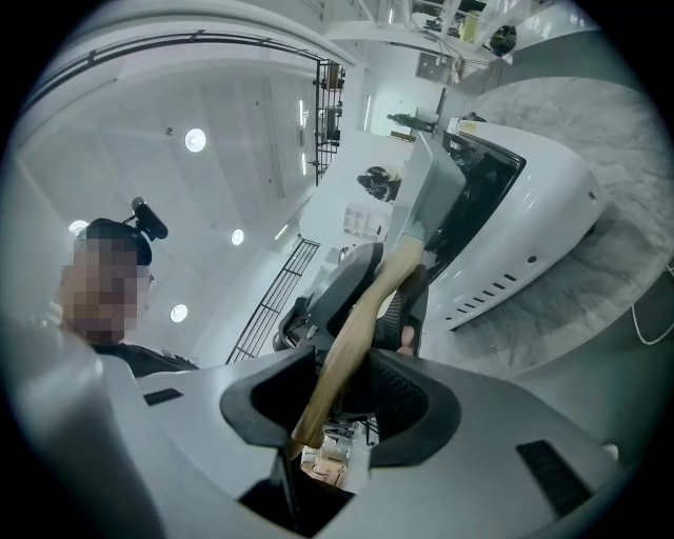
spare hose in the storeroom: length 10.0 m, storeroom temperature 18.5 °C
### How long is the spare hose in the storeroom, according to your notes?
The spare hose is 10.0 m long.

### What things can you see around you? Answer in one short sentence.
I can see a wooden-handled tool, a white appliance with a dark panel, a marble-patterned table, black railings, ceiling lights and a person in a dark cap.

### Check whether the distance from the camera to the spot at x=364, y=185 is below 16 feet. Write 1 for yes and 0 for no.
1

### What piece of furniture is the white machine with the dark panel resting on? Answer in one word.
Table

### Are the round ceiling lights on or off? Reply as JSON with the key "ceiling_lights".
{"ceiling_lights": "on"}

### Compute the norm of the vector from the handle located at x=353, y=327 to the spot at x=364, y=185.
12.9 feet

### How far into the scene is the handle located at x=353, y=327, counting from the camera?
0.3 feet

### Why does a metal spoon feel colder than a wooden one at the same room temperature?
Metal conducts heat away from the skin faster than wood does.

